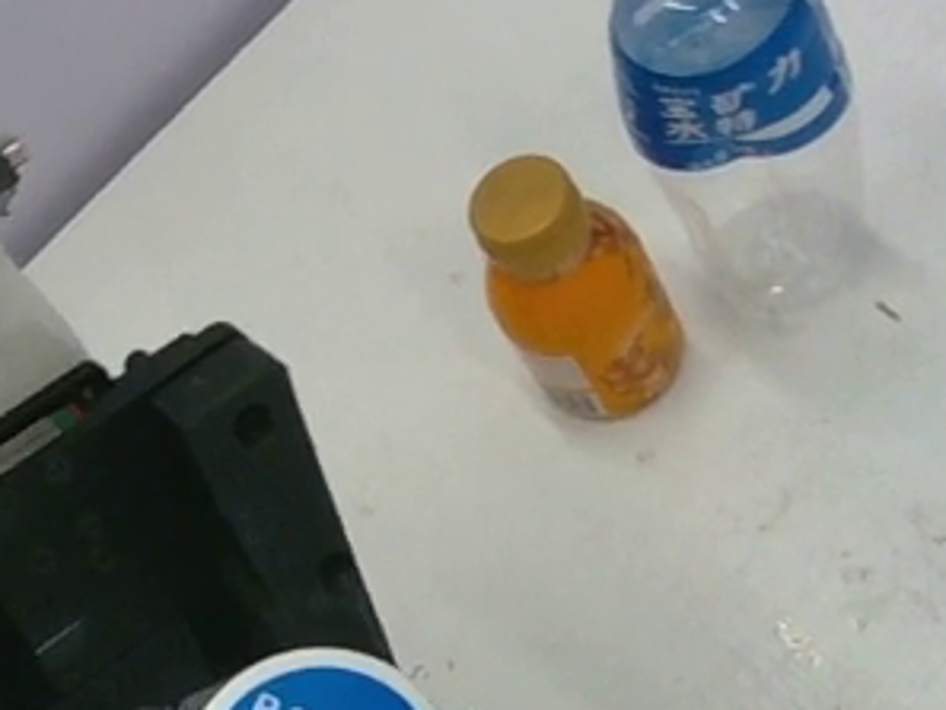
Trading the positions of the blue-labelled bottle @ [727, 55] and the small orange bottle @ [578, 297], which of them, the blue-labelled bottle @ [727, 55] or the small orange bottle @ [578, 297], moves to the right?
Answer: the small orange bottle
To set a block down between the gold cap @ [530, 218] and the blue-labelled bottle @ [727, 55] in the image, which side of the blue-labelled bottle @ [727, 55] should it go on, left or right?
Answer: left
